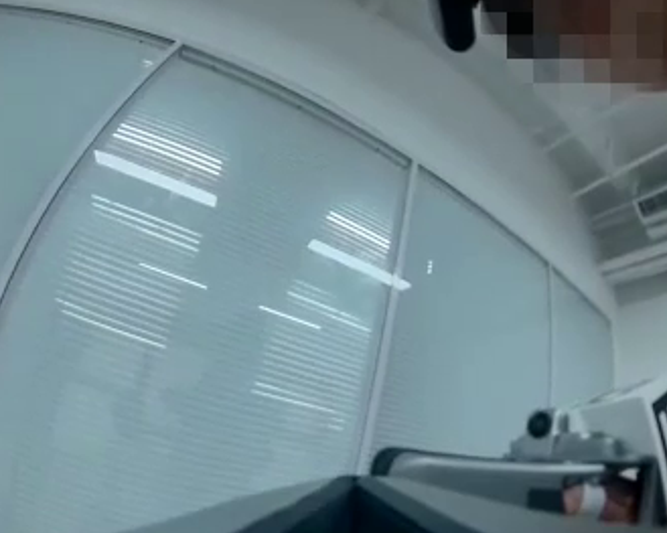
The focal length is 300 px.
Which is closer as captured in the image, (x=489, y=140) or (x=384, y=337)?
(x=384, y=337)

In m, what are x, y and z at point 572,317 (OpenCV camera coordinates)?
(1.517, 0.264, 1.618)

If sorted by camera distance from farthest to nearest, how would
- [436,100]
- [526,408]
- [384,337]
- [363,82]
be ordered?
[436,100]
[363,82]
[526,408]
[384,337]

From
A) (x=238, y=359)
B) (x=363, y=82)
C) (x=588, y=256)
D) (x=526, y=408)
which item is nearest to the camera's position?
(x=238, y=359)

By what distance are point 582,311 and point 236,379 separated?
2.184 meters

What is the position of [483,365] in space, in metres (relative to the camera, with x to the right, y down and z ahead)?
(0.632, 0.400, 1.146)

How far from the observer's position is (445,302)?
116.7 cm

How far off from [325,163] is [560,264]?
1.614 meters

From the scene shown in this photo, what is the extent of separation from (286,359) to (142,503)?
553mm

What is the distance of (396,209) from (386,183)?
0.409 ft

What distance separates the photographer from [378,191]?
1221 millimetres

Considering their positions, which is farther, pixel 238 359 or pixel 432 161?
pixel 432 161

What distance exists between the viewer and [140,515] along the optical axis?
20.89 inches

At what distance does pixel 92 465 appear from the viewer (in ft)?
1.757

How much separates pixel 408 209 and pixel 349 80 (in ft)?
2.354

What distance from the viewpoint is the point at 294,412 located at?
791 mm

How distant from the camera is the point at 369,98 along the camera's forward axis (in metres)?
1.405

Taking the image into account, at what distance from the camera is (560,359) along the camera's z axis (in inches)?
55.96

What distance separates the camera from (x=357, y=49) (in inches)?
60.58

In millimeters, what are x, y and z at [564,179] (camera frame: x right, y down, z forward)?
(1942, -819, 2252)

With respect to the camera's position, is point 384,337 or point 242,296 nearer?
point 242,296

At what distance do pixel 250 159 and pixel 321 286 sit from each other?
19.83 inches

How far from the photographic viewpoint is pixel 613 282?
201.8cm
